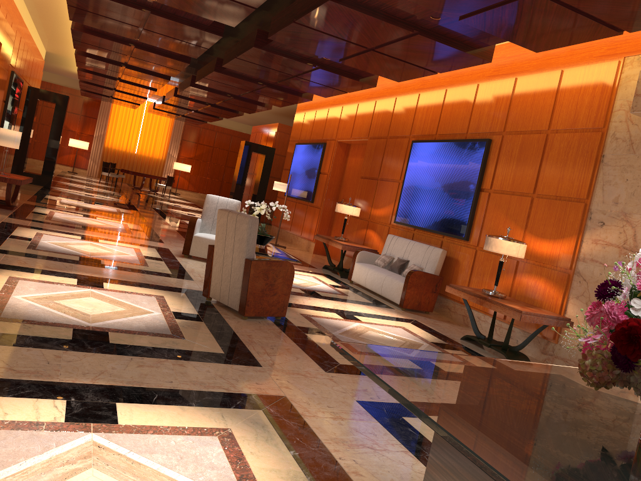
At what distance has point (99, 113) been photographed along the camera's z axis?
25570 millimetres

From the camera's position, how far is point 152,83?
14.6 metres

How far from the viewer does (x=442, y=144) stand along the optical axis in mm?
8696

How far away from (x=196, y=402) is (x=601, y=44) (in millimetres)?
5910

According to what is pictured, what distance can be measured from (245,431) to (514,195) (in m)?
5.36

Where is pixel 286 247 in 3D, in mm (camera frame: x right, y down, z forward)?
(-786, 677, 12786)

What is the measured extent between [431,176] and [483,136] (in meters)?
1.17

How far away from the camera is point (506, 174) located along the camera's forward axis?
7.32 m

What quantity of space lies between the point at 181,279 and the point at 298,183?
790 cm

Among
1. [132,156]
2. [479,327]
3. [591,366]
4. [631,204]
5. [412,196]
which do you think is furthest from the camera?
[132,156]

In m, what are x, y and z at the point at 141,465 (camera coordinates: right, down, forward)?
(-0.75, 1.04, 2.33)

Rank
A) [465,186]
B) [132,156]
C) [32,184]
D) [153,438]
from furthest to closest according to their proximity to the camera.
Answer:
[132,156] > [32,184] > [465,186] > [153,438]

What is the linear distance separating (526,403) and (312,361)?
8.84 feet

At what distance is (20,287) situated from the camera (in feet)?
15.1

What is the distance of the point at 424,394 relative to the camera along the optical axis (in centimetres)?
167

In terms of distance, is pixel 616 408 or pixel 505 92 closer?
pixel 616 408

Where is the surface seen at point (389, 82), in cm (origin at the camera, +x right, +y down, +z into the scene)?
(135, -264, 1084)

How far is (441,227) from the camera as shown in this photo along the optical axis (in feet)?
27.3

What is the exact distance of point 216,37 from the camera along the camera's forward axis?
328 inches

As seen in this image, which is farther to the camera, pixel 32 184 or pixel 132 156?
pixel 132 156

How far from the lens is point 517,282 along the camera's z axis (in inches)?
267

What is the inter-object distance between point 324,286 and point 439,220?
2.00 m

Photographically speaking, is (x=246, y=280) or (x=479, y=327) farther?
(x=479, y=327)
